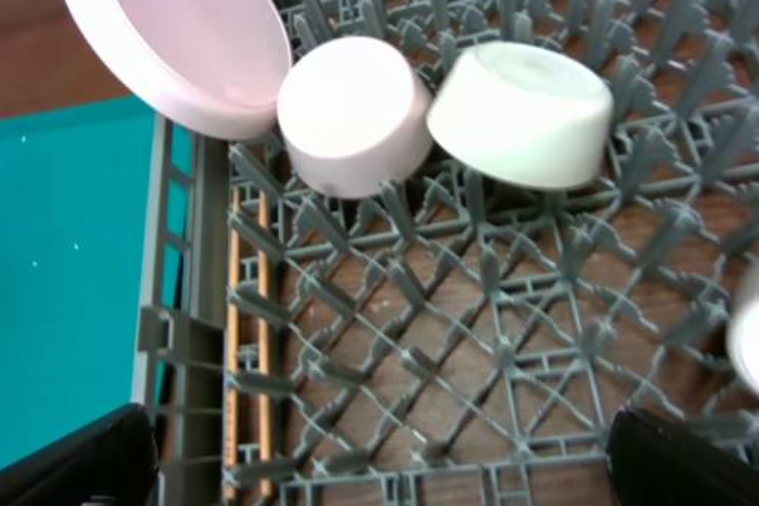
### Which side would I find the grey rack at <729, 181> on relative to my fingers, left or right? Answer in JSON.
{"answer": "right"}

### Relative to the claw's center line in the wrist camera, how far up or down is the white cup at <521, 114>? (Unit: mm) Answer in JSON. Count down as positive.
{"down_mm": -29}

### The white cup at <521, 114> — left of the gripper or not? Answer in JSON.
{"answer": false}

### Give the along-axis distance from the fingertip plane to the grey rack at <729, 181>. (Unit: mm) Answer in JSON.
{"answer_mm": 256}

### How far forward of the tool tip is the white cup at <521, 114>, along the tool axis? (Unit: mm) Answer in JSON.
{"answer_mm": 215}

